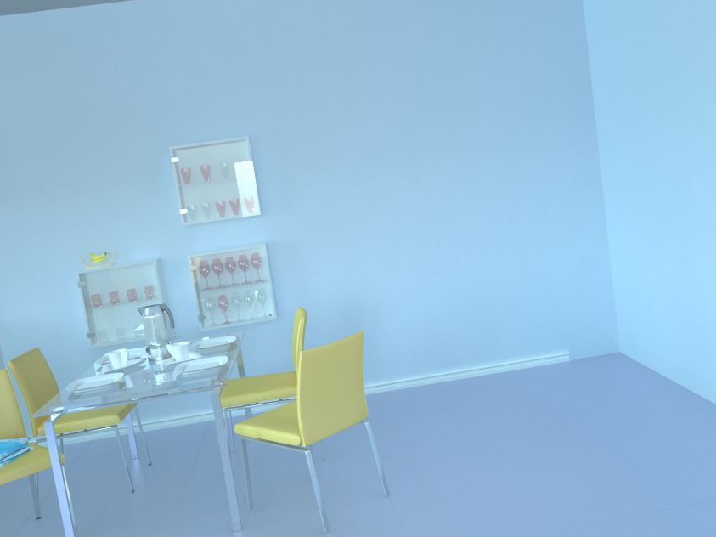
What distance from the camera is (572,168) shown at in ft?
15.3

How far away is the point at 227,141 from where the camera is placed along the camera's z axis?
430cm

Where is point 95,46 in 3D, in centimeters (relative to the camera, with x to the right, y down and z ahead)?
(-150, -127, 434)

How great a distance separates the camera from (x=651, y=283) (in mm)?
4151

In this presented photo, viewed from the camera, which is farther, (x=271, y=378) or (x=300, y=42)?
(x=300, y=42)

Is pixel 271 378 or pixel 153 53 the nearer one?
pixel 271 378

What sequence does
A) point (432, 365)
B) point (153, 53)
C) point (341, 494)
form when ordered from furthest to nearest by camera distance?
1. point (432, 365)
2. point (153, 53)
3. point (341, 494)

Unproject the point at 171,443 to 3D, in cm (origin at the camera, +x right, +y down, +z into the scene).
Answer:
(-105, 98, 424)

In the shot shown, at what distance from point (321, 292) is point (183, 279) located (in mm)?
824

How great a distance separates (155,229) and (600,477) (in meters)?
2.83

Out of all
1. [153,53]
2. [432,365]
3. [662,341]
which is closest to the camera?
[662,341]

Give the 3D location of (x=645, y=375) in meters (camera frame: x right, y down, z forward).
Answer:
(1.61, 0.60, 4.20)

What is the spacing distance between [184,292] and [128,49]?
4.72 feet

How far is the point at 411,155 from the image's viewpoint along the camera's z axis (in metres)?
4.56

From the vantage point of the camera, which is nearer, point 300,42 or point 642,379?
point 642,379

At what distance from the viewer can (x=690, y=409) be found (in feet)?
11.7

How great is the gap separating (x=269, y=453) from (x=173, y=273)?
4.28ft

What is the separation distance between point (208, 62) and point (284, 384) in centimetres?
198

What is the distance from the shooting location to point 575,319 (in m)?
4.74

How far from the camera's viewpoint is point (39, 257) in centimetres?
442

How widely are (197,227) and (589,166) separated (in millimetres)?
2429

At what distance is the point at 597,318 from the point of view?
4.75m

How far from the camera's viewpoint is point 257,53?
4.43 metres
